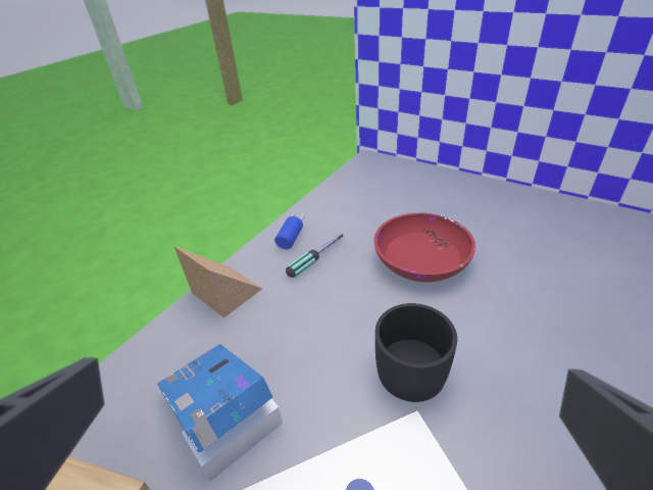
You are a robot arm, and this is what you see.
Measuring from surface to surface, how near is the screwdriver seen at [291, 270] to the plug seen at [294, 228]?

2.4 cm

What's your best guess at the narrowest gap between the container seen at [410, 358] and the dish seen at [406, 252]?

6.3 cm

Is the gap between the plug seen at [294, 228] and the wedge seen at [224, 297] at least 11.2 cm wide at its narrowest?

Nope

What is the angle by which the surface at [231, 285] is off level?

90 degrees

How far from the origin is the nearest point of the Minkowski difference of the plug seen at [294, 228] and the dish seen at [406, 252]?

9.5 cm

